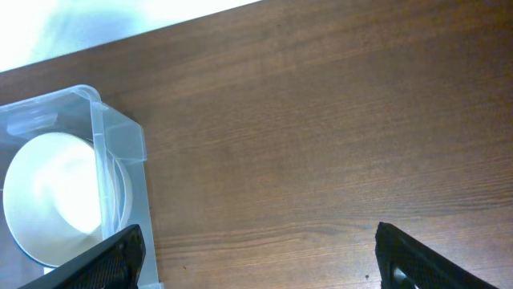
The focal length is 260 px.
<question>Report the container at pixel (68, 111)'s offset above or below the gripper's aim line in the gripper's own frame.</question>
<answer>Down 45 millimeters.</answer>
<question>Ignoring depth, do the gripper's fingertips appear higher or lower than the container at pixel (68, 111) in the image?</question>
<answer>Lower.</answer>
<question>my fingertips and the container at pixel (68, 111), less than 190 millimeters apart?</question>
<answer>No.</answer>
